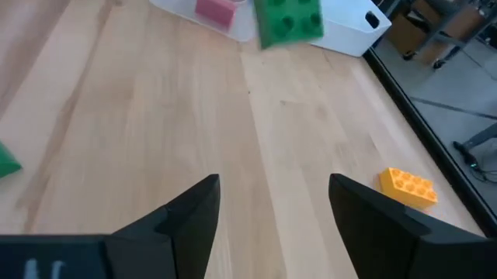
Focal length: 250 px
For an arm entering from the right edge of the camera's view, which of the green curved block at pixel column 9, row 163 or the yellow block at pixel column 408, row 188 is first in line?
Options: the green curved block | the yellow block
the yellow block
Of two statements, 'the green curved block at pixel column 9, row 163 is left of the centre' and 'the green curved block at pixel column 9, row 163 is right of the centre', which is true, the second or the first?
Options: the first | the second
the first
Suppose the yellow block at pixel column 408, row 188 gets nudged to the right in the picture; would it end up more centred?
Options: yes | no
no
